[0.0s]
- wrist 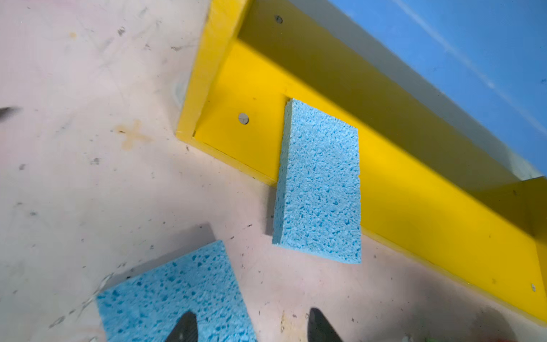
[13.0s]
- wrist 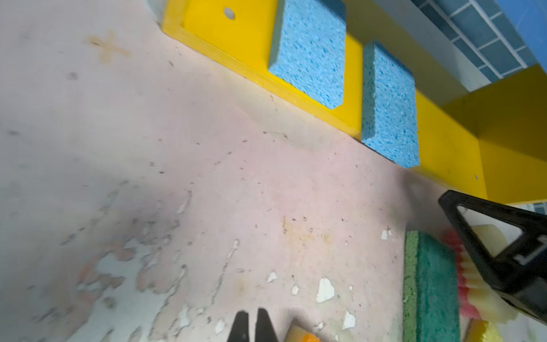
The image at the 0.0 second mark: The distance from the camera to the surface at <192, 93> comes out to 5.4 inches.
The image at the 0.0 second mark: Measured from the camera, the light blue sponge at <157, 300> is 5.1 inches away.
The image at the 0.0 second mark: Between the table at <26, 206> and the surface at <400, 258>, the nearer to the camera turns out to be the table at <26, 206>.
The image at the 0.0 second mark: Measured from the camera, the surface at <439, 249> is 10.9 inches away.
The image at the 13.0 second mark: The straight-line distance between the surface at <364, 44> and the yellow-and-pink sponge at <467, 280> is 11.1 inches.
